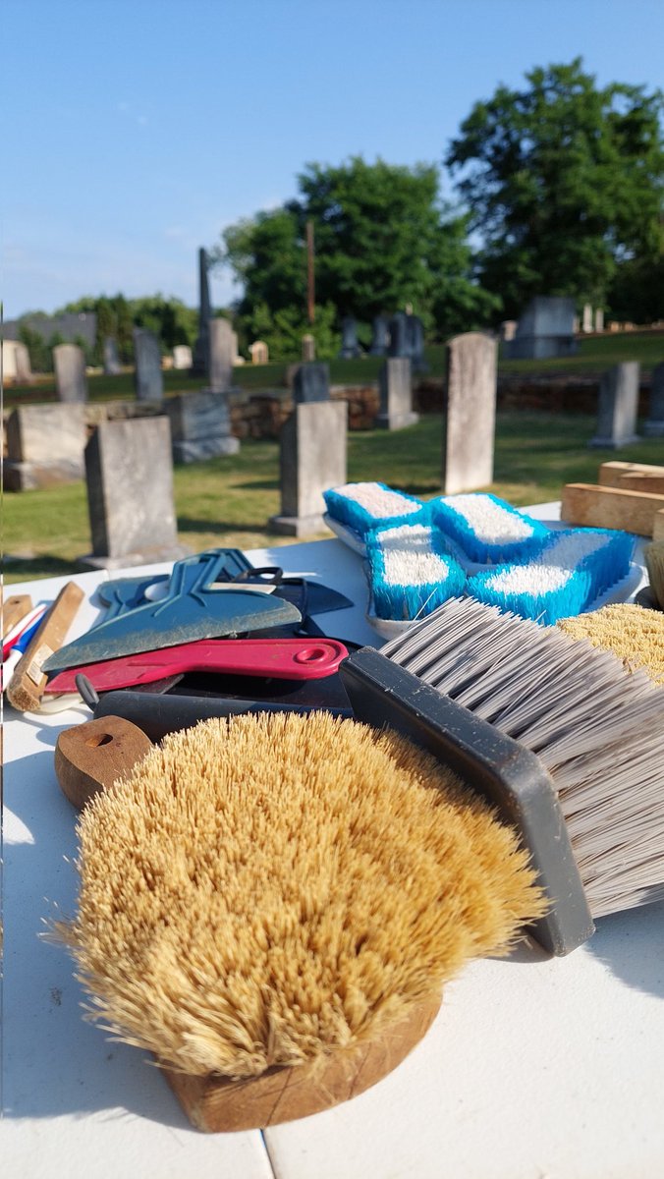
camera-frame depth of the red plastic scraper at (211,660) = 47.4 cm
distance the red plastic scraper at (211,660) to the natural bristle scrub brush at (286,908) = 21.4 cm
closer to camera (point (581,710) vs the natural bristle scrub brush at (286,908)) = The natural bristle scrub brush at (286,908)
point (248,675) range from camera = 47.1 cm
